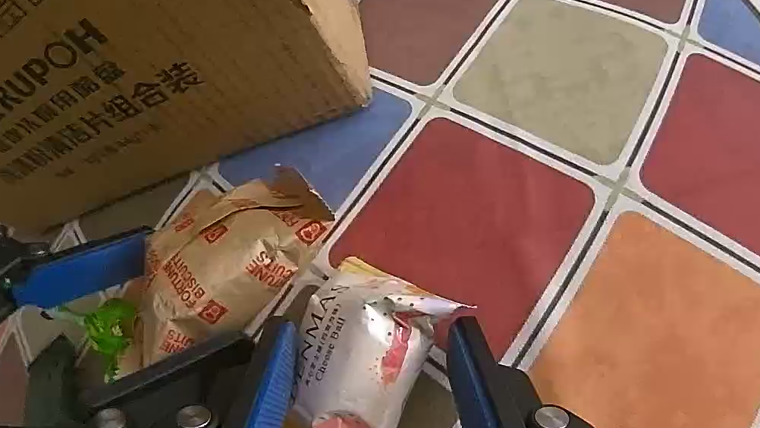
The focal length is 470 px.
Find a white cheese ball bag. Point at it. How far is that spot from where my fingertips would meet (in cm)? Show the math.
Where the fingertips would meet: at (375, 332), depth: about 12.9 cm
White cheese ball bag: at (373, 364), depth: about 10.7 cm
Ahead = object depth - fingertip depth = 10.7 - 12.9 = -2.2 cm
Right of the fingertips: about -0.1 cm
Down from the fingertips: about 0.2 cm
Distance = sqrt(ahead^2 + right^2 + down^2) = sqrt((-2.2)^2 + (-0.1)^2 + 0.2^2) = 2.2 cm
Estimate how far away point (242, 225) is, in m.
0.123
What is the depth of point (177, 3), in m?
0.120
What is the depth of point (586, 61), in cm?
15.5
